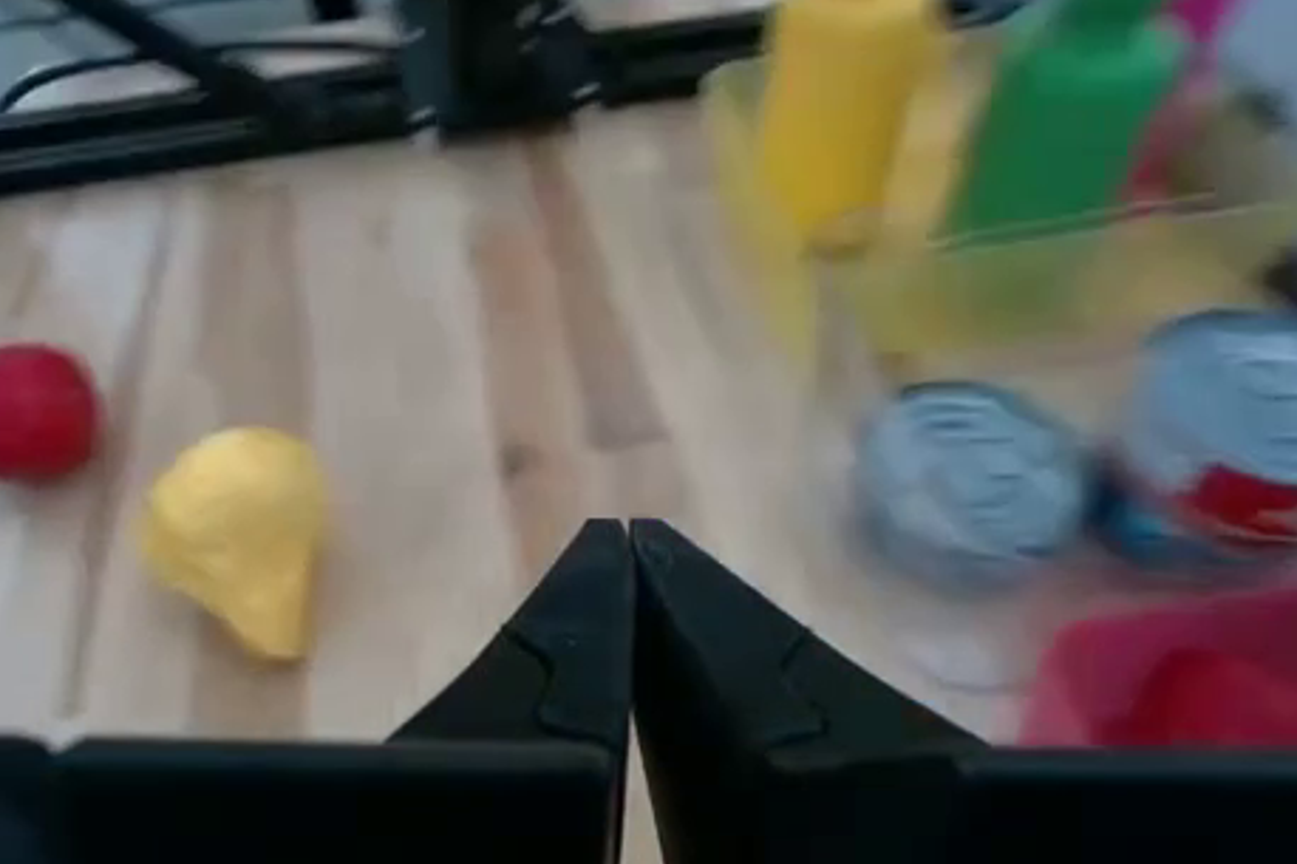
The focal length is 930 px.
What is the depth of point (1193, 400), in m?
0.329
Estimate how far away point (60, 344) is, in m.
0.505
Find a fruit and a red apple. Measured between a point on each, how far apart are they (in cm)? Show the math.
Fruit: pixel (18, 392), depth: about 40.7 cm
Red apple: pixel (1213, 703), depth: about 27.4 cm
Difference across the image: about 44.3 cm
Depth difference = 40.7 - 27.4 = 13.3 cm
Total distance = sqrt(difference across the image^2 + depth difference^2) = sqrt(44.3^2 + 13.3^2) = 46.3 cm
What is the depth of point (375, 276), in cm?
52.6
